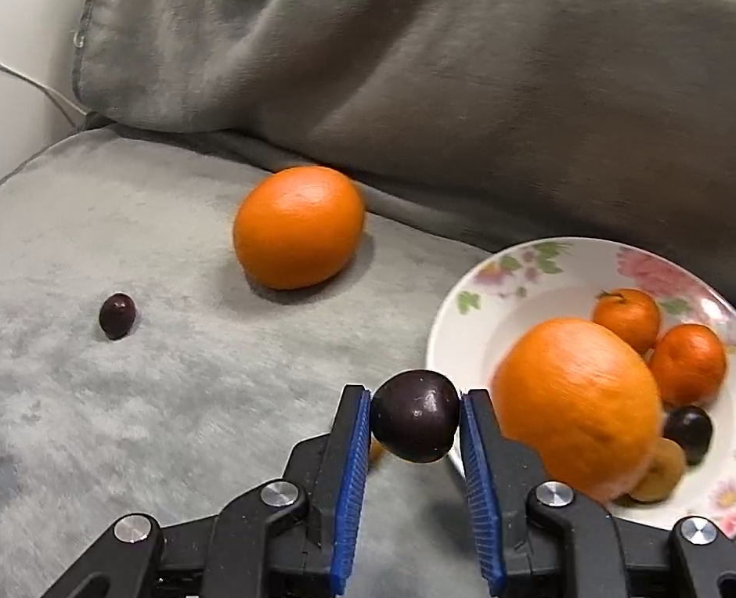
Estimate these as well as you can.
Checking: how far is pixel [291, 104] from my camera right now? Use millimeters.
Around 308 millimeters.
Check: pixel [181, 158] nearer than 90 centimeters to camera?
yes
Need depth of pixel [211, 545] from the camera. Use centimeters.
Pixel [211, 545] sits about 6.7 centimeters away.
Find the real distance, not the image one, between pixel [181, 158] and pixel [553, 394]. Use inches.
The distance is about 13.6 inches.
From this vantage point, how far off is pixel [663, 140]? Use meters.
About 0.192 meters.
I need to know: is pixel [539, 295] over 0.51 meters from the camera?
no
